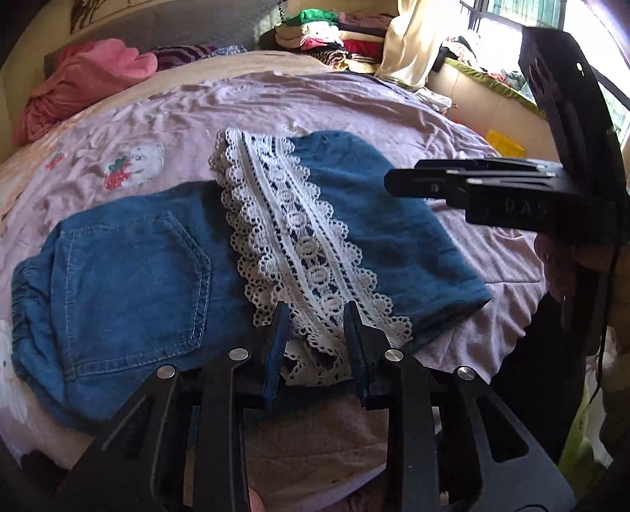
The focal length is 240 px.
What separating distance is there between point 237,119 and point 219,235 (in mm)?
242

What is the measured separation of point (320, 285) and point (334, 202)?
0.070m

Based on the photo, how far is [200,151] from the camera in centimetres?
24.6

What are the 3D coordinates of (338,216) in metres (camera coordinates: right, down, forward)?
(0.017, -0.025, 0.174)

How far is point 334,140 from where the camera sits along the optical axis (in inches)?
8.97

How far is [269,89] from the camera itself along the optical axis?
1.554 ft

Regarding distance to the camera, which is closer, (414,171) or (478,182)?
(478,182)

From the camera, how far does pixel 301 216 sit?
0.157 metres

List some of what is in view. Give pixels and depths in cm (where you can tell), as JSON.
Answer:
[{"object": "blue denim pants", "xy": [130, 276], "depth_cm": 11.6}, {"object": "white lace hem", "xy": [291, 236]}]

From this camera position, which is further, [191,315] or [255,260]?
[255,260]

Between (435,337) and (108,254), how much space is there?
0.745 ft

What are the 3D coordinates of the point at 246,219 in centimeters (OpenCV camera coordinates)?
(-4.2, -2.0, 14.6)

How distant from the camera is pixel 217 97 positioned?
37.4cm

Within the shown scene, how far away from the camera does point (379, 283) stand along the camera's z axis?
0.151m

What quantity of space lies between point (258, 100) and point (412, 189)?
1.267ft

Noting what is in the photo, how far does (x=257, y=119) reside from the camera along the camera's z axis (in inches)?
12.38

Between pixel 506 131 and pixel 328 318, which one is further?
pixel 506 131

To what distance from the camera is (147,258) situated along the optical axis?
0.128m
